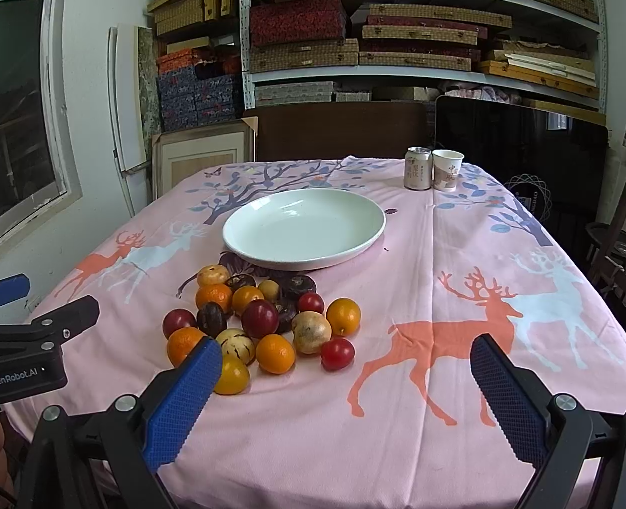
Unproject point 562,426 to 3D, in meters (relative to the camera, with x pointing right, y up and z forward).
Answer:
(0.060, -0.044, 0.048)

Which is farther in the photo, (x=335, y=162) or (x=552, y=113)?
(x=552, y=113)

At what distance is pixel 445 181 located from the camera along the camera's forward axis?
628 mm

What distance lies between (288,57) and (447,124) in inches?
31.50

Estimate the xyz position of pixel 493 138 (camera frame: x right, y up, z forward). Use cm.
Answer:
(79.8, 52.7, 114.2)

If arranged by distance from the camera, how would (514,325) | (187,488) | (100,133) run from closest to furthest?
(187,488)
(514,325)
(100,133)

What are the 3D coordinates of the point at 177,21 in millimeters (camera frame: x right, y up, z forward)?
(-813, 1291, 1248)

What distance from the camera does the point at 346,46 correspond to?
3.874 ft

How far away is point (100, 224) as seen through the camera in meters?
1.306

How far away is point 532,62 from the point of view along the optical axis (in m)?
0.960

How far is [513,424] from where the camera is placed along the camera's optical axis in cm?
6.5

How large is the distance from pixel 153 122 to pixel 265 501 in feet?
6.325

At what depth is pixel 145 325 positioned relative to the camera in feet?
1.121

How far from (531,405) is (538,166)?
5.020 feet

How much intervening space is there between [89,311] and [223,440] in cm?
13.9

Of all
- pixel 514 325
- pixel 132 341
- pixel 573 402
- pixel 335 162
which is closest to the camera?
pixel 573 402

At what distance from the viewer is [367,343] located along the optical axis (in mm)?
298

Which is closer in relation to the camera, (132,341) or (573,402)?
(573,402)

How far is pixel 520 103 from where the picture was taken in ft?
3.844

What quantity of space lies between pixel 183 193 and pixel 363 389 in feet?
2.238

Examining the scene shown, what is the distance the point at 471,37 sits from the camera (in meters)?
0.996

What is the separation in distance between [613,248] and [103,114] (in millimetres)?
2205

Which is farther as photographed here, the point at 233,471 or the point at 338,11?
the point at 338,11
